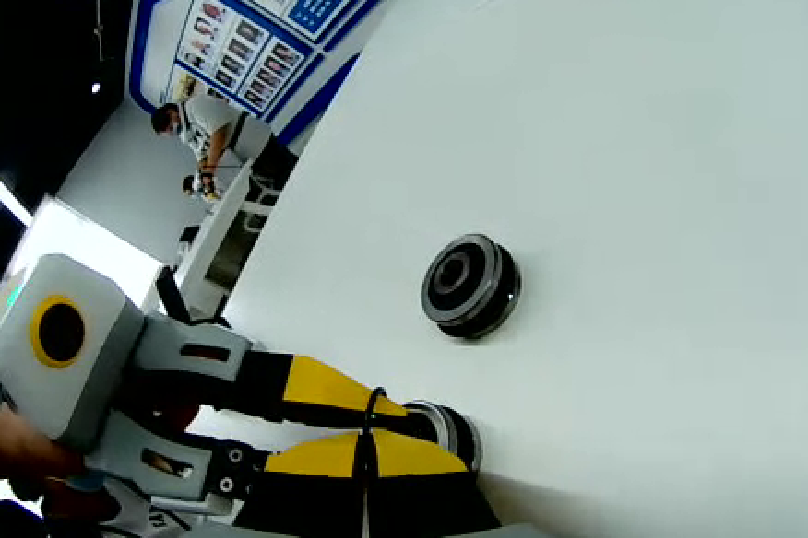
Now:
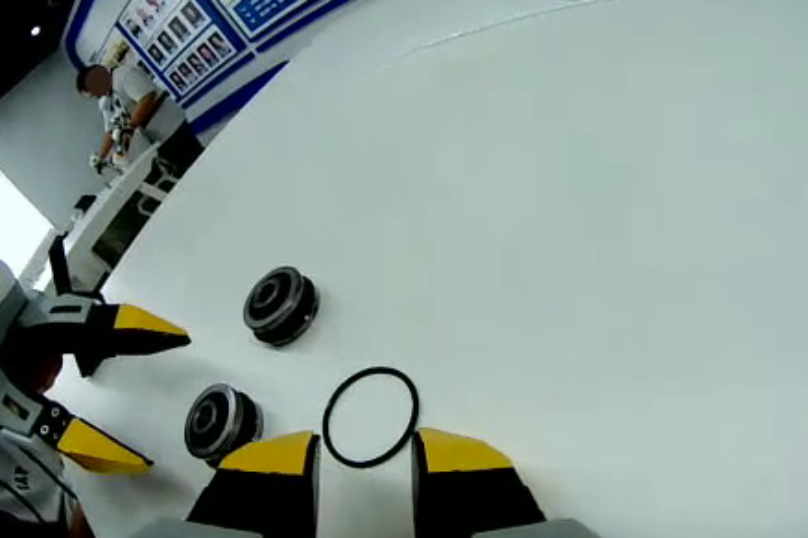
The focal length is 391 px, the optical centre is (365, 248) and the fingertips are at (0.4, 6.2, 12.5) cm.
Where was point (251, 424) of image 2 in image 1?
[467, 441]
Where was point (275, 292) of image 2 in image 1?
[465, 270]
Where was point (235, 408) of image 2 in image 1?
[445, 426]
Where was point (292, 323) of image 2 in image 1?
[495, 306]
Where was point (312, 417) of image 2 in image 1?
[535, 421]
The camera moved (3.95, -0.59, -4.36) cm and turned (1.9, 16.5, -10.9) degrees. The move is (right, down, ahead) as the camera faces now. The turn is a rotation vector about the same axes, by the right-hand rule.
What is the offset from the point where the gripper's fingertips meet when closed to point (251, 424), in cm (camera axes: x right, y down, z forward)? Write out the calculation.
Match in image 1: (467, 441)
Lens distortion: too large to triangulate
Estimated depth: about 16.3 cm
Right of the camera: about -5.3 cm
Down from the camera: about 8.1 cm
Offset = (right, down, depth) - fingertips = (-5.3, 8.1, 16.3) - (0.4, 6.2, 12.5) = (-5.7, 1.9, 3.8) cm
Between the fingers? no
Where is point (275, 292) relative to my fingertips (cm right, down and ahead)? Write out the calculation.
Match in image 1: (465, 270)
Lens distortion: small
With the camera's turn undone = (465, 270) rotated by (-1.9, -16.5, 10.9) degrees = (344, 290)
Shift in x = 344 - 275 = 69 px
Pixels from centre = 344 - 365 = -21 px
Depth = (focal length * move right - pixels from centre * move ahead) / shift = (391 * 3.95 - (-21) * (-4.36)) / 69 = (1544.45 - 91.56) / 69 = 1452.89 / 69 = 21.1 cm
Right of the camera = (x - centre x) * depth / focal length = (275 - 365) * 21.1 / 391 = -4.9 cm
Down from the camera = (y - centre y) * depth / focal length = (292 - 248) * 21.1 / 391 = 2.4 cm
Offset = (right, down, depth) - fingertips = (-4.9, 2.4, 21.1) - (0.4, 6.2, 12.5) = (-5.3, -3.8, 8.6) cm
Between the fingers? no
